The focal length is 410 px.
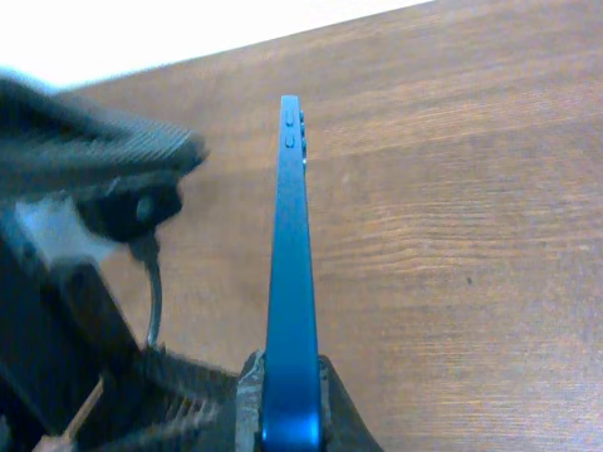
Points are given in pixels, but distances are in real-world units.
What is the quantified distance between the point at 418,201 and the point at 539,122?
0.11 m

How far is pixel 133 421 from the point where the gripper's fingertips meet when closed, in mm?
90

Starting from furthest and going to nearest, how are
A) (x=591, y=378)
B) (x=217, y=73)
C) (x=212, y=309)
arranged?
(x=217, y=73) → (x=212, y=309) → (x=591, y=378)

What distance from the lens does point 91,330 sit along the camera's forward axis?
0.524 feet

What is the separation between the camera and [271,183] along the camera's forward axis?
369mm

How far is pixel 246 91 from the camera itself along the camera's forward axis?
41.0 centimetres

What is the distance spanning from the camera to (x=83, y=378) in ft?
0.52

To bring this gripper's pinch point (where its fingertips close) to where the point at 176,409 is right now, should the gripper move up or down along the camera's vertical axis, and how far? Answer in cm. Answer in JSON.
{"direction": "down", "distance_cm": 3.3}

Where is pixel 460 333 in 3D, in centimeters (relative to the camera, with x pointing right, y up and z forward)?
(11.4, -7.7, 29.2)

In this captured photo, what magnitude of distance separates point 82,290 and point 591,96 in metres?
0.38

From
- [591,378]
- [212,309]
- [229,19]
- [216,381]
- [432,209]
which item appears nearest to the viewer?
[216,381]

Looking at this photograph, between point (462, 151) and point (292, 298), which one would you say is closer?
point (292, 298)

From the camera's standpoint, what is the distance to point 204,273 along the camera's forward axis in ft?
1.18

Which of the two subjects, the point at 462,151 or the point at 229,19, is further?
the point at 229,19

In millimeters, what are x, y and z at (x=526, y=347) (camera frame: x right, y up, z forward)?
(154, -83, 278)

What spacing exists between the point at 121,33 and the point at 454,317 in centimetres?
41.1

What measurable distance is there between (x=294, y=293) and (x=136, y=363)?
118 mm

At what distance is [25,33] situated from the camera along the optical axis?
15.97 inches

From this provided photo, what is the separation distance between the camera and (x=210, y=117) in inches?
16.19

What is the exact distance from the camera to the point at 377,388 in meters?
0.29

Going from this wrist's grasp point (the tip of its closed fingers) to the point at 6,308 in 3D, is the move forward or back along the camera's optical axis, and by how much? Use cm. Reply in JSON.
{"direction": "forward", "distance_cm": 3.8}

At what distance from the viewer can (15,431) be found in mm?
139

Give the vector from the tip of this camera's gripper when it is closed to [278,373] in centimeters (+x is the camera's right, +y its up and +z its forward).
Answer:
(-0.3, 0.8, -2.1)

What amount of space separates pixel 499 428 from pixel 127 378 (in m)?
0.24

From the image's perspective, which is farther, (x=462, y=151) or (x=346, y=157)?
(x=346, y=157)

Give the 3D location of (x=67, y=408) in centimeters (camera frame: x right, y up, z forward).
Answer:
(-8.8, -6.8, 15.1)

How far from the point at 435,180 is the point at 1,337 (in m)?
0.30
